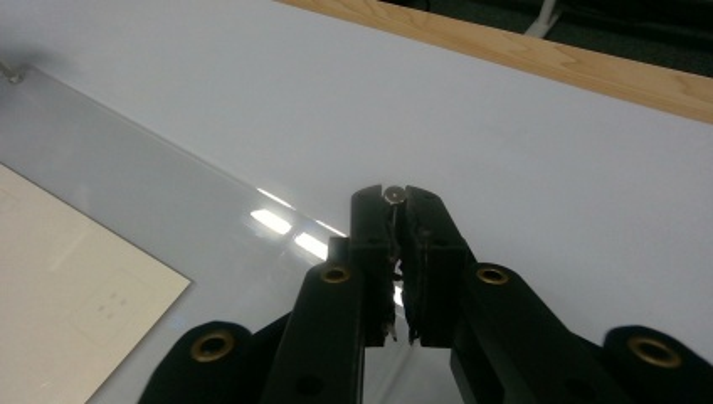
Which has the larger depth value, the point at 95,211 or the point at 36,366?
the point at 95,211
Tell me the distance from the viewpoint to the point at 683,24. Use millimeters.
about 1395 mm
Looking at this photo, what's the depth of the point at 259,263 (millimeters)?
about 161 mm
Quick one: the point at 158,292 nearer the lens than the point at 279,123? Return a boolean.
true
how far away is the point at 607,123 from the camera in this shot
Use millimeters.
about 201 mm
